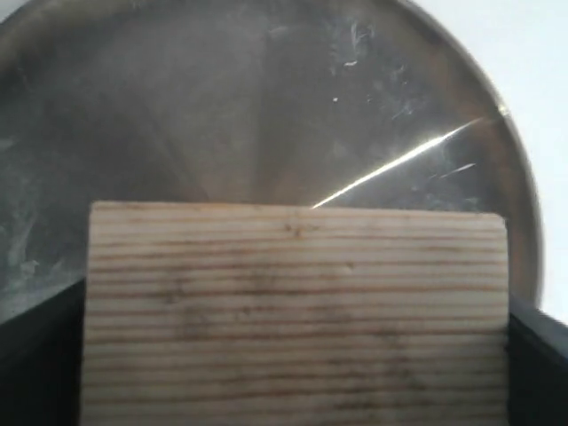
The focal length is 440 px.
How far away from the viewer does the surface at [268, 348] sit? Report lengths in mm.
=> Approximately 68 millimetres.
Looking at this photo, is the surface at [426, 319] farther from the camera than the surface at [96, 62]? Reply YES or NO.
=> NO.
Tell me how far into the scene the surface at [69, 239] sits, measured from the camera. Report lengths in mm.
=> Approximately 186 millimetres.
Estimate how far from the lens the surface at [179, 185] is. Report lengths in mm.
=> Approximately 189 millimetres.
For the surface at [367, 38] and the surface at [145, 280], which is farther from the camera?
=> The surface at [367, 38].
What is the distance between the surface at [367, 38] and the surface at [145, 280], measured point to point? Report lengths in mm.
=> Approximately 156 millimetres.
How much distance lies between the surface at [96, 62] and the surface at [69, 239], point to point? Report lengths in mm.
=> Approximately 75 millimetres.
